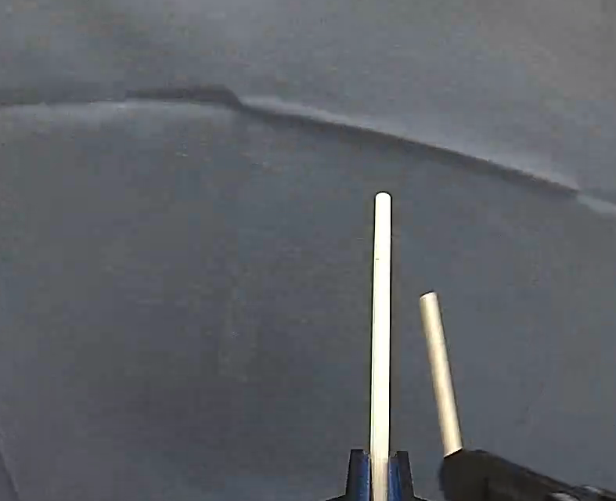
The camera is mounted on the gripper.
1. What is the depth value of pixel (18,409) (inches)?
9.9 inches.
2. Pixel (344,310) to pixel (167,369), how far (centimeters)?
10.7 centimeters.
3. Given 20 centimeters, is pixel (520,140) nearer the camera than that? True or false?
False.
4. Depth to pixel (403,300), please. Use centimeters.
27.3 centimeters.
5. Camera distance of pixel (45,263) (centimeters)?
23.5 centimeters.
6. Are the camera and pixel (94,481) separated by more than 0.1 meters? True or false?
True.
